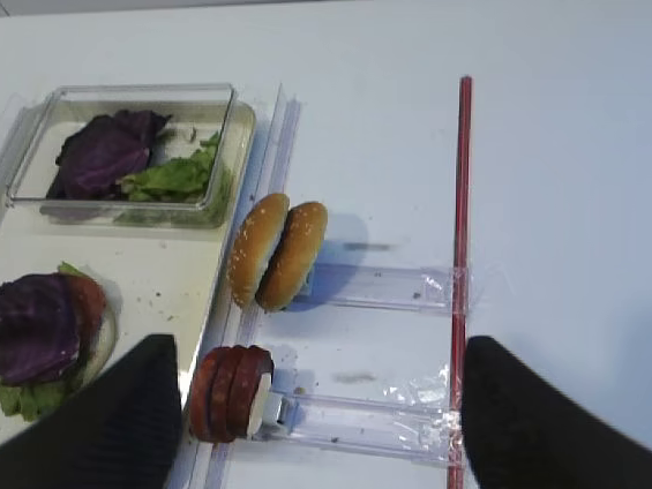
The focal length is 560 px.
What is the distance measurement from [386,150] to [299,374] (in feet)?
0.715

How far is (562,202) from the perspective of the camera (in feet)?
1.533

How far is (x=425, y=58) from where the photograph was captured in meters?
0.566

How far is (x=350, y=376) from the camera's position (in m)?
0.429

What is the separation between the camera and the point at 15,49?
0.674 meters

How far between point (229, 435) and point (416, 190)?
0.252m

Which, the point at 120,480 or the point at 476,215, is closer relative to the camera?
the point at 120,480

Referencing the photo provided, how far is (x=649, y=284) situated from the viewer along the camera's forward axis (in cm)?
42.5

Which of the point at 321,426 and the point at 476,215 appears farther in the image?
the point at 476,215

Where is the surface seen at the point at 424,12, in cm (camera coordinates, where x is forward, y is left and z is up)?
(59.7, -10.5, 24.9)

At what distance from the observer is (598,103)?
507 mm

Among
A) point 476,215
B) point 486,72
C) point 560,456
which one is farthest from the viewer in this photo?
point 486,72

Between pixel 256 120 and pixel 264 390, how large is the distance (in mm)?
265

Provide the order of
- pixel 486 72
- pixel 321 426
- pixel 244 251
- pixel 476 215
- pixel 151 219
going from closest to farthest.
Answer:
pixel 244 251 < pixel 321 426 < pixel 476 215 < pixel 151 219 < pixel 486 72

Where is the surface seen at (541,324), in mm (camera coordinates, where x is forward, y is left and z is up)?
(424, -160, -59)

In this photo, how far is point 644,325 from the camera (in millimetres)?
412

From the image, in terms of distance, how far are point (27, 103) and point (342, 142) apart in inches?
14.39

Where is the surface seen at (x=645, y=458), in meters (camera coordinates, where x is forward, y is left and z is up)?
(0.076, -0.042, -0.028)

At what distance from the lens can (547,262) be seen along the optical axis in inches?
17.52

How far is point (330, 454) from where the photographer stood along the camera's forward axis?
407 mm

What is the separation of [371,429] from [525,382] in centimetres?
33.2

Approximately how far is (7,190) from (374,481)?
1.313 ft

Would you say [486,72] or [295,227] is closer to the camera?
[295,227]
